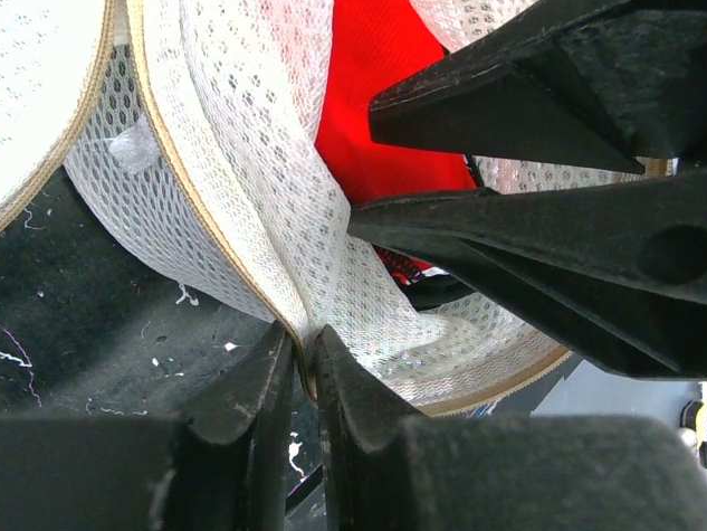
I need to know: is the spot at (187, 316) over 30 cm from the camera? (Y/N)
N
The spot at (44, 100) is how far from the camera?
10.1 cm
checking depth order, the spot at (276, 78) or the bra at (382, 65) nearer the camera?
the spot at (276, 78)
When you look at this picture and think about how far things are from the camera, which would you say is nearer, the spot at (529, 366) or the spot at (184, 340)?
the spot at (529, 366)
